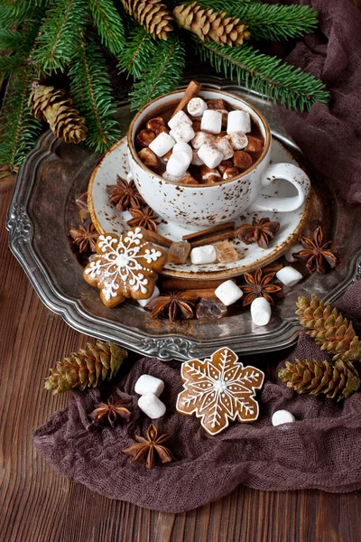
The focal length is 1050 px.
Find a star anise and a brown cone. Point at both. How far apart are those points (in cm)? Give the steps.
Star anise: pixel (173, 305), depth ≈ 74.9 cm
Brown cone: pixel (57, 113), depth ≈ 82.3 cm
Gap across the image ≈ 17.5 cm
Depth gap = 82.3 − 74.9 = 7.4 cm
Total distance = √(gap across the image² + depth gap²) = √(17.5² + 7.4²) = 19.0 cm
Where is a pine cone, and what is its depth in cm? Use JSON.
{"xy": [86, 368], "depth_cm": 71.7}
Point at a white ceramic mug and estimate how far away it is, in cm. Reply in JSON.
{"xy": [222, 191], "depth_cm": 74.7}
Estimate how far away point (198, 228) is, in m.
0.799
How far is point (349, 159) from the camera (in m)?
0.813
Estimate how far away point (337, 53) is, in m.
0.845
